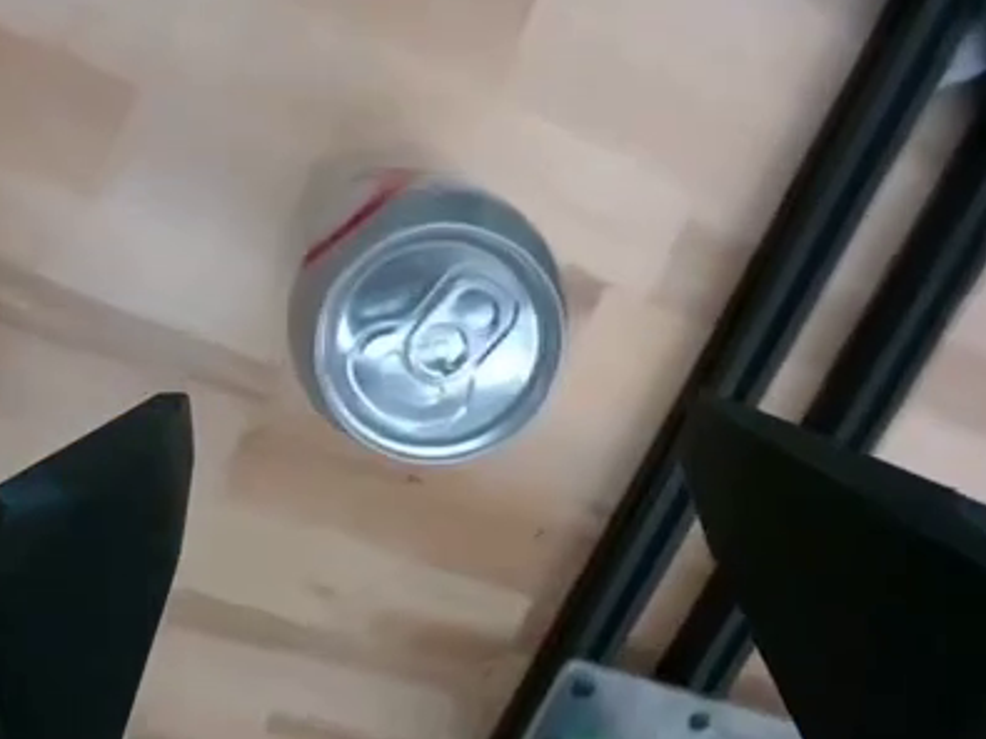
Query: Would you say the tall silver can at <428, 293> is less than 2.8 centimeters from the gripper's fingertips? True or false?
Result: False.
